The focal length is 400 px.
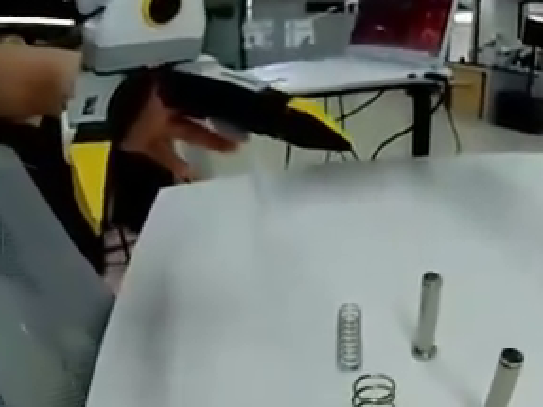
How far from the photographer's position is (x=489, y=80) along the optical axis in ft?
13.990

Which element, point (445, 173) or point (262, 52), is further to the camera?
point (262, 52)

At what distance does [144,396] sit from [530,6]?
6565 mm

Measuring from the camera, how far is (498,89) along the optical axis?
4.239 meters

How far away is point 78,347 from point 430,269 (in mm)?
298

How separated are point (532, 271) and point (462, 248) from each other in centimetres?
7.2

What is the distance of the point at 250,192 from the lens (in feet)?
1.809

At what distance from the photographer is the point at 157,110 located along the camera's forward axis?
0.285 m

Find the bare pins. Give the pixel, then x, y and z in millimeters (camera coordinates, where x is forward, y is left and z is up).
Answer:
(428, 317), at (217, -92, -66)

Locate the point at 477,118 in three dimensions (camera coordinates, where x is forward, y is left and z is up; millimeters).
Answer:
(4437, -2464, 1149)

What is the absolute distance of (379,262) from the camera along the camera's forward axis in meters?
0.343

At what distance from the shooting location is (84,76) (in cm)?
22.6

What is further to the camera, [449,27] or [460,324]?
[449,27]

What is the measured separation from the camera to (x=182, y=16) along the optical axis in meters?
0.236

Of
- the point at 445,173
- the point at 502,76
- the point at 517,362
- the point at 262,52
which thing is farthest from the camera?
the point at 262,52

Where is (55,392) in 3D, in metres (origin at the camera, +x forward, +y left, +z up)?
(0.224, 0.155, -0.116)

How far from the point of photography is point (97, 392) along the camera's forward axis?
23.3cm

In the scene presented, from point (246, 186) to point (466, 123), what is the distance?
179.43 inches
